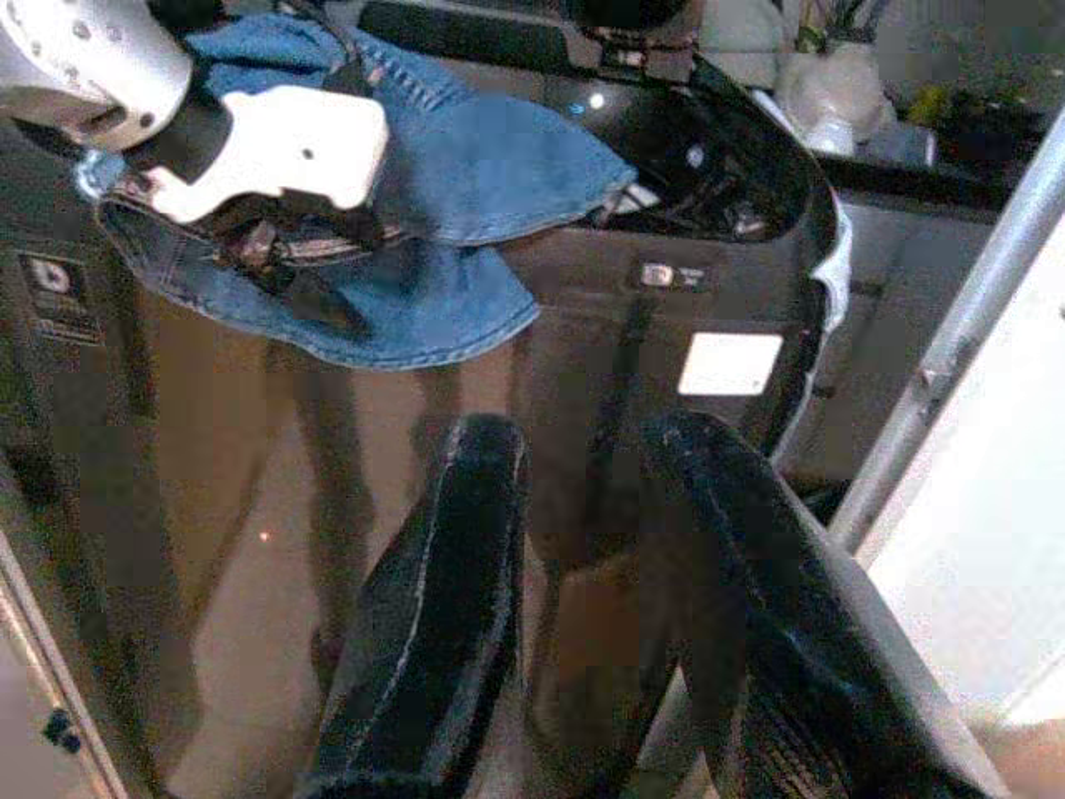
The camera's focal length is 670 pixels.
[INFO] sensor-to-white label located at column 729, row 365 distance (m): 0.43
[INFO] the white label located at column 729, row 365 - width (m): 0.06
